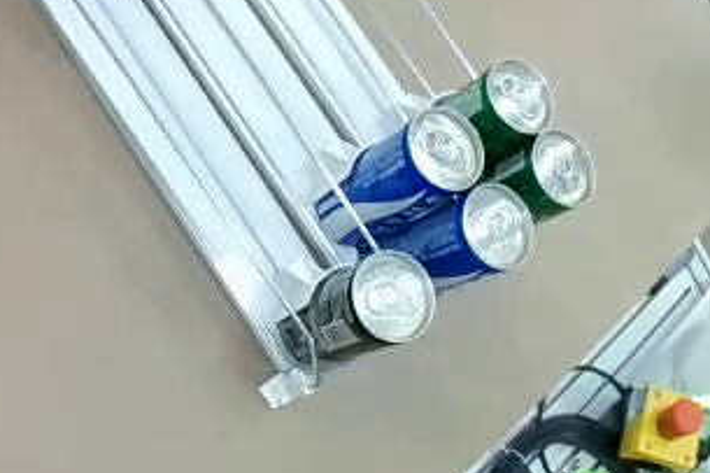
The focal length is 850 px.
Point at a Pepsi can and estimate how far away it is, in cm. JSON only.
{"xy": [427, 164], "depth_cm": 47.1}
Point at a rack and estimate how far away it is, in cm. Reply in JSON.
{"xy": [229, 64], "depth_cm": 59.5}
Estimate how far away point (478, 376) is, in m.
0.620
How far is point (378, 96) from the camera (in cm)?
63.5
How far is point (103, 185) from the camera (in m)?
0.547
